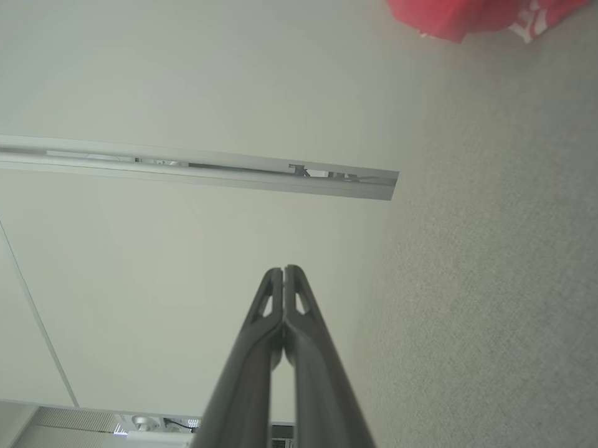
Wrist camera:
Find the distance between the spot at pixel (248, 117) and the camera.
about 663 millimetres
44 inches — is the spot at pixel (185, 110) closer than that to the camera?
yes
